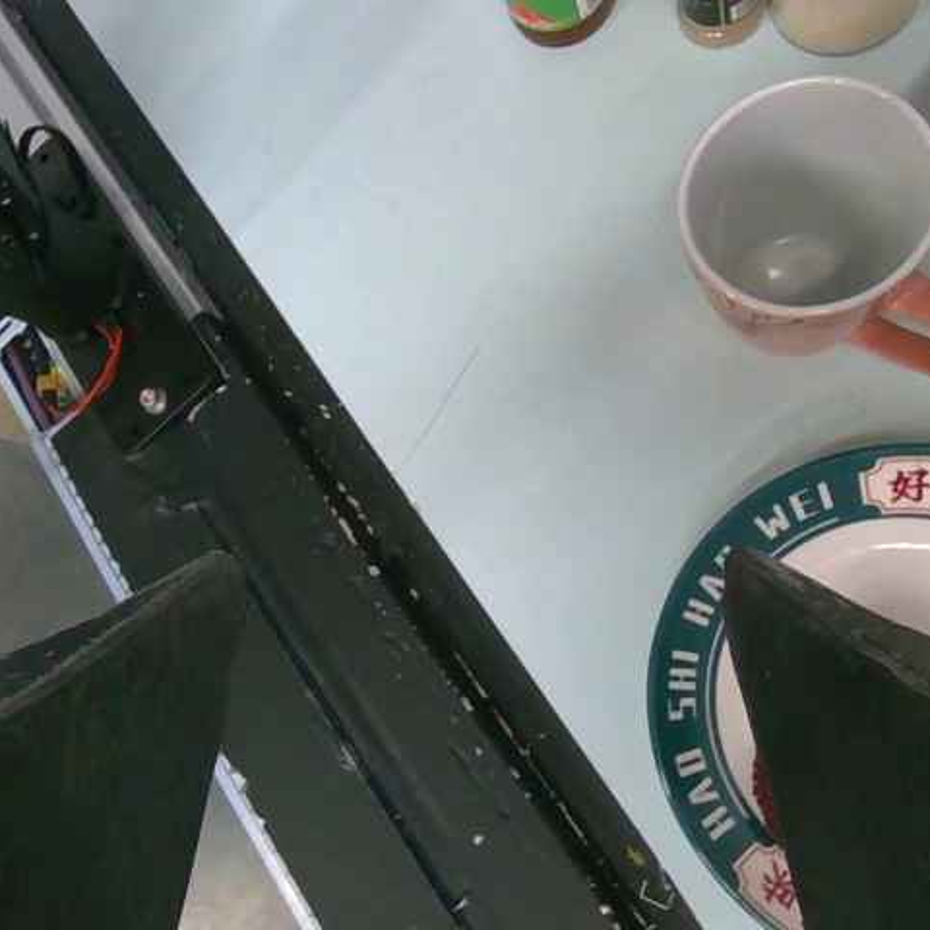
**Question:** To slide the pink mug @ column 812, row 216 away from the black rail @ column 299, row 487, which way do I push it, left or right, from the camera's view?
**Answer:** right

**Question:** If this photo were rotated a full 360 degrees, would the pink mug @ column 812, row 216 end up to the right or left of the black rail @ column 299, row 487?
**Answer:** right

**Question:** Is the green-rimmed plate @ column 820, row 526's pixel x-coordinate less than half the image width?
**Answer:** no

